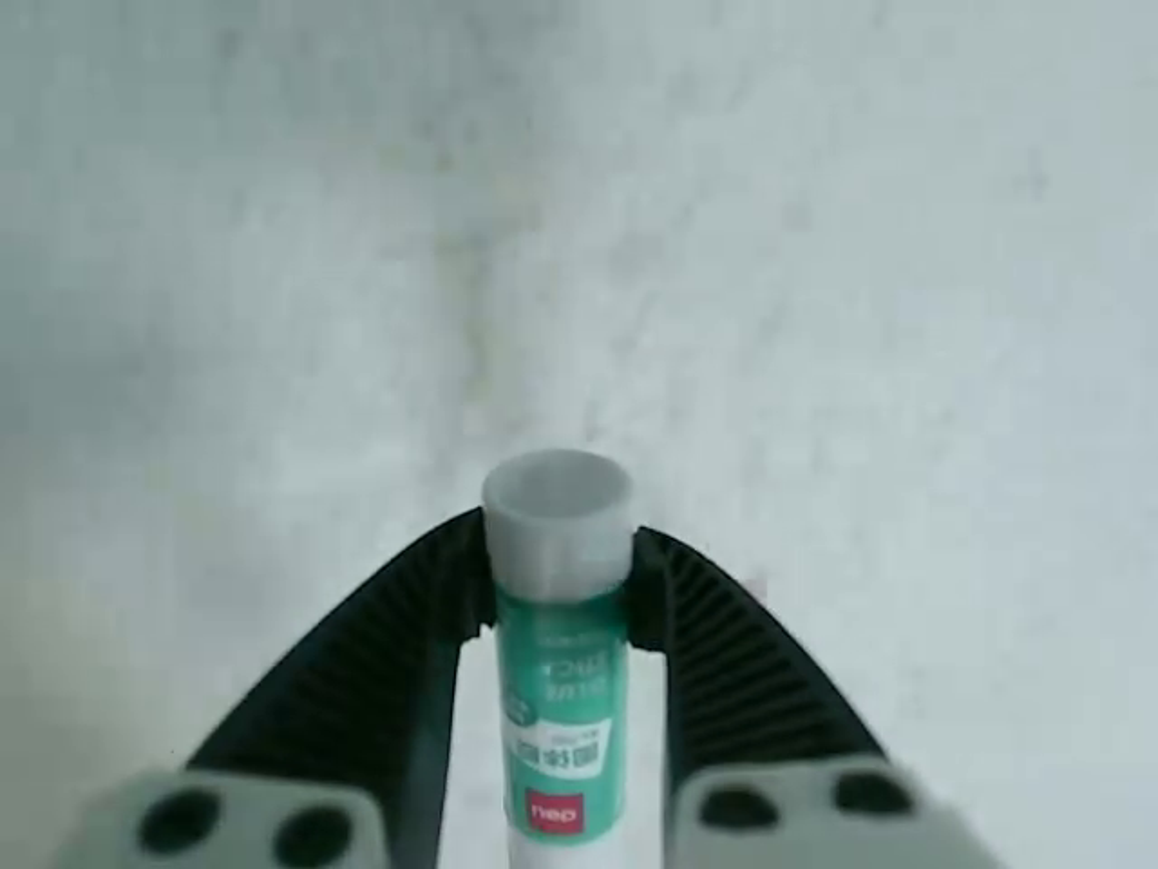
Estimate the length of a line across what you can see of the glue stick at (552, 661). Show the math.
Actual size ≈ 2.0 cm
Edges: (500, 665), (625, 656)
Apparent size = √((625 - 500)² + (665 - 656)²) = 125 px
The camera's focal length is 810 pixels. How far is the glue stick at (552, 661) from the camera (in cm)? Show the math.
Distance = focal length × actual size / apparent size = 810 × 2.0 / 125 = 13.0 cm
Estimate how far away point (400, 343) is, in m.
0.21
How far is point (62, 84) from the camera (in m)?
0.18
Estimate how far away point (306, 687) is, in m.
0.10
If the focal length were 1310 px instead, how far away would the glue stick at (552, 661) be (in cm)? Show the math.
Distance = focal length × actual size / apparent size = 1310 × 2.0 / 125 = 21.0 cm
